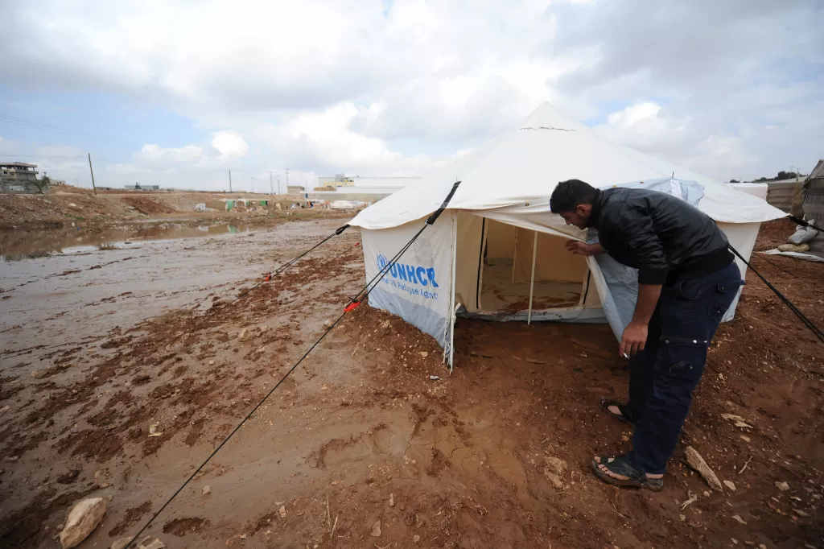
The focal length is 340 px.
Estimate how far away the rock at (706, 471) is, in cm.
238.3
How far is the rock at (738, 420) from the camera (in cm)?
285.7
